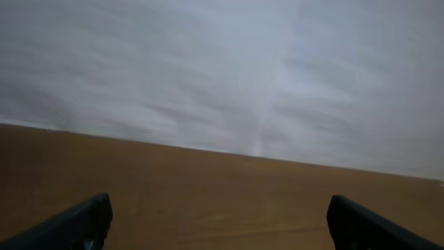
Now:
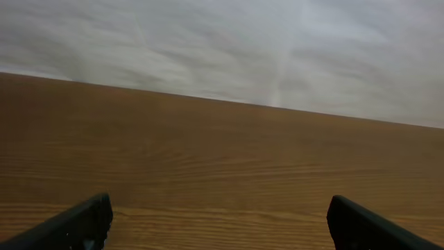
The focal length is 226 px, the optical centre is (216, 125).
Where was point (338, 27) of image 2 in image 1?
[310, 88]
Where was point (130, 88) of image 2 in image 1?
[118, 138]
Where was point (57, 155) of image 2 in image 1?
[40, 213]
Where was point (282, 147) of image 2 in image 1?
[261, 200]
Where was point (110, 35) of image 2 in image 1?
[103, 90]
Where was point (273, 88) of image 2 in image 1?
[254, 139]
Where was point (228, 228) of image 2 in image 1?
out of view
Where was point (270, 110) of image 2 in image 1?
[251, 160]
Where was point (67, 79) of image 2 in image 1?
[57, 129]
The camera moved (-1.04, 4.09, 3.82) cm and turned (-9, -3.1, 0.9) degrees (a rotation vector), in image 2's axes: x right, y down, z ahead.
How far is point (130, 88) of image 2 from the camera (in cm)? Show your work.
Same point in image 1: (118, 138)
Lens distortion: small
With the camera's turn undone = (118, 138) rotated by (9, 3.1, -0.9) degrees = (132, 104)
Shift in y = 104 − 88 = 16 px
Pixels from centre = 104 − 125 = -21 px
Depth = (focal length × move down − pixels from centre × move ahead) / shift = (226 × 4.09 − (-21) × 3.82) / 16 = (924.34 − (-80.22)) / 16 = 1004.56 / 16 = 62.8 cm
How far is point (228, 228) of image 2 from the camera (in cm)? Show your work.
Same point in image 1: out of view, so can't triangulate
Depth by eye ≈ 29.1 cm
